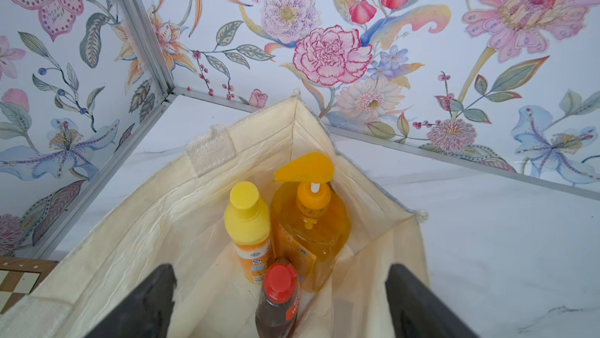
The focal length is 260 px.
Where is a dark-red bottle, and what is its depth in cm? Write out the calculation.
Position in the image: (276, 311)
Opposite edges: (258, 302), (297, 309)
Apparent size = sqrt((297 - 258)^2 + (309 - 302)^2) = 40 px
True size: about 3.9 cm
Depth = focal length * true size / apparent size = 260 * 3.9 / 40 = 25.4 cm
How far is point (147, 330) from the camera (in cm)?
8.0
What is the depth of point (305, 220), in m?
0.274
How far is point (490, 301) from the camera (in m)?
0.397
